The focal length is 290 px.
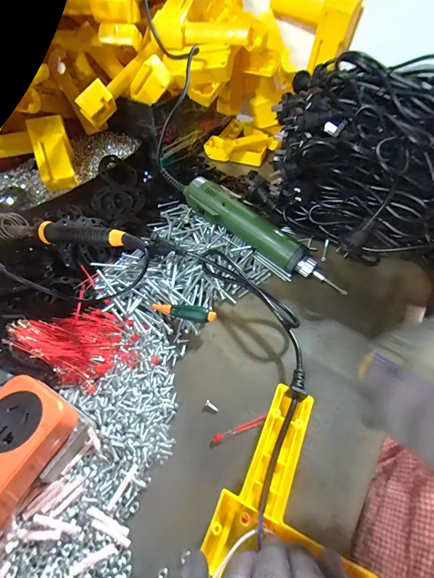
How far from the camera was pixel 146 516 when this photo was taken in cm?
22.7

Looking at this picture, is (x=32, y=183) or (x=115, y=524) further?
(x=32, y=183)

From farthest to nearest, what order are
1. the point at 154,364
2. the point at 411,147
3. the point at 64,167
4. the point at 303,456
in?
the point at 64,167 → the point at 411,147 → the point at 154,364 → the point at 303,456

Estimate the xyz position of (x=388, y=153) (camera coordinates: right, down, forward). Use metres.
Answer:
(0.209, -0.165, 0.349)

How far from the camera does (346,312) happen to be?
347 mm

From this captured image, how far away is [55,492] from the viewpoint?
222 millimetres

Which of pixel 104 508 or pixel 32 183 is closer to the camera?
pixel 104 508

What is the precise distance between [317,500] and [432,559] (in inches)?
2.97

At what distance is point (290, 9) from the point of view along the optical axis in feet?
1.454

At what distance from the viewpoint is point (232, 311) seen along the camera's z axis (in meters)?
0.351

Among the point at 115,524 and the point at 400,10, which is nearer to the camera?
the point at 115,524

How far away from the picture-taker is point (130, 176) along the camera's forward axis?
1.454 feet

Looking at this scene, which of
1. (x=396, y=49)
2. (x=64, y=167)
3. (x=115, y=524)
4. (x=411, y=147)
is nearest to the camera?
(x=115, y=524)

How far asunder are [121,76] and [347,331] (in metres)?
0.490

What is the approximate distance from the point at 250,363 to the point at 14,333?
23.3 cm

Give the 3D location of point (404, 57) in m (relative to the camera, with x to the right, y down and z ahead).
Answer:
(0.340, -0.422, 0.522)

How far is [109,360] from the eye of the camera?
29.3 cm

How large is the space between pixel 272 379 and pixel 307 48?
1.719 ft

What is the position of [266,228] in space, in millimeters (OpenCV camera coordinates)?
(64, -79, 375)

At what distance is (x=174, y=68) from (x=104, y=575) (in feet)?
1.896

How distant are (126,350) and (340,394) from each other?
0.729ft

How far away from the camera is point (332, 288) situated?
0.366 metres

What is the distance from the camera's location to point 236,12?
1.411 ft
